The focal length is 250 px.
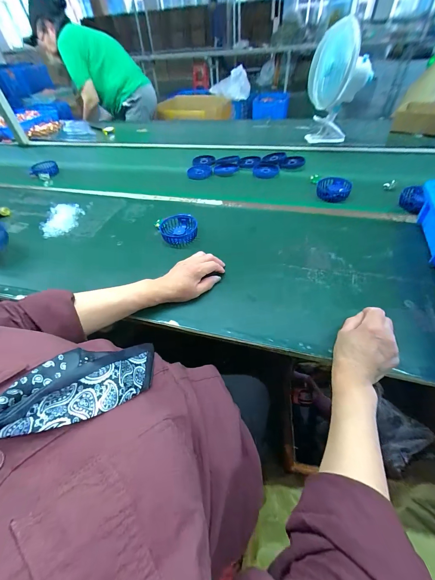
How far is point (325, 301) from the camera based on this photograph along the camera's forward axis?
450 millimetres

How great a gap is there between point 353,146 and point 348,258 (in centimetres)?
61.0

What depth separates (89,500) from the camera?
144mm

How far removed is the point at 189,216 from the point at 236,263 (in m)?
0.190

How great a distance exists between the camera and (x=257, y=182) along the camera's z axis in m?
0.808

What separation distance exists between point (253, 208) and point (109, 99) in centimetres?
137.9

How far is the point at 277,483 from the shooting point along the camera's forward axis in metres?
0.699

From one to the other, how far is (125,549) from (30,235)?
747 millimetres

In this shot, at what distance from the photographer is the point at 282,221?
610mm

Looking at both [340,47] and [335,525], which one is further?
[340,47]

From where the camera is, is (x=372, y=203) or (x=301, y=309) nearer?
(x=301, y=309)

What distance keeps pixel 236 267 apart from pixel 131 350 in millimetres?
318

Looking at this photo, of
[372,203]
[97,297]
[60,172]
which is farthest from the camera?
[60,172]

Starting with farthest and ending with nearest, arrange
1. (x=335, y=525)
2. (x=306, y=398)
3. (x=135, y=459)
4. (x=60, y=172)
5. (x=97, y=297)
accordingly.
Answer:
(x=60, y=172) > (x=306, y=398) > (x=97, y=297) > (x=335, y=525) > (x=135, y=459)

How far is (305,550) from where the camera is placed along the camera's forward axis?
0.726 ft

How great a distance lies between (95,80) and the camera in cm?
137.2

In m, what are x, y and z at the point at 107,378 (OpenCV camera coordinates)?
(-0.091, 0.074, 0.207)

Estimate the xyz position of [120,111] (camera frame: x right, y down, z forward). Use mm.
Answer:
(-571, -1053, 1461)

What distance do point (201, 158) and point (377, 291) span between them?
74.8 centimetres

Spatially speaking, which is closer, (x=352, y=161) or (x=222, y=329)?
(x=222, y=329)

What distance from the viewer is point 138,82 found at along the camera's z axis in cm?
133.0

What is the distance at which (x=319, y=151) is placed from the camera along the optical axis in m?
0.897

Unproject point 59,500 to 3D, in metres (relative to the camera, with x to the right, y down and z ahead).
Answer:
(-0.090, 0.120, 0.141)
